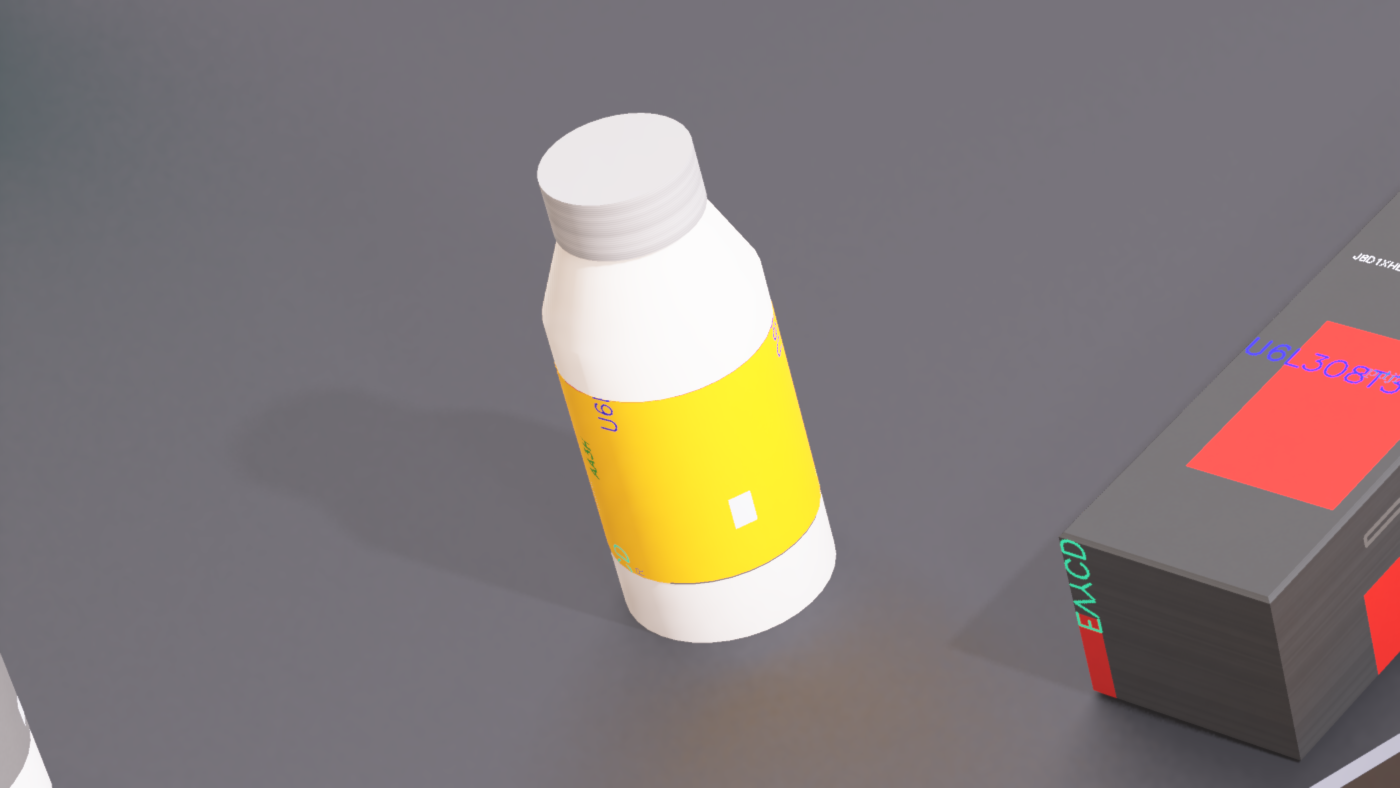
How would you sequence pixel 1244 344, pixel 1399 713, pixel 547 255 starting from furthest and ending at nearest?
1. pixel 547 255
2. pixel 1244 344
3. pixel 1399 713

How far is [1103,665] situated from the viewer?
0.928 meters

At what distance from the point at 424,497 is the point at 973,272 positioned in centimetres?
12.7

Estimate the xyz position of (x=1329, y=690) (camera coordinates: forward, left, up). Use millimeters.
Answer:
(908, -116, -54)

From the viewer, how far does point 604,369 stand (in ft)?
3.071

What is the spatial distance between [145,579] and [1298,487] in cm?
25.8

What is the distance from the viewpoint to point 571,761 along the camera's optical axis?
953mm

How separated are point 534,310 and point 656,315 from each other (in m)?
0.152

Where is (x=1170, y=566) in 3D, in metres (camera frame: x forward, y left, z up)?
(0.897, -0.085, -0.031)

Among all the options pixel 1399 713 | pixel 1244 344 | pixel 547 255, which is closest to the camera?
pixel 1399 713

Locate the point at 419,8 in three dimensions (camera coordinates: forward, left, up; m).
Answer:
(1.193, 0.068, 0.093)

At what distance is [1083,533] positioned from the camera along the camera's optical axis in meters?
0.911

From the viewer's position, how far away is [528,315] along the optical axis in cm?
107.8

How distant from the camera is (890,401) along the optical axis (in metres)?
1.023

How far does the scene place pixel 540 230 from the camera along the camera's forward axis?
1.104m

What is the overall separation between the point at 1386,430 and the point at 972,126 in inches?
8.12

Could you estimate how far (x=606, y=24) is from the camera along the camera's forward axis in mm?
1168

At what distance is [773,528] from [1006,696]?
5.8cm

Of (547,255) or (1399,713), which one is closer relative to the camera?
(1399,713)

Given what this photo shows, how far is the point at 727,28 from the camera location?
1.154 meters

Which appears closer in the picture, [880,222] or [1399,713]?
[1399,713]
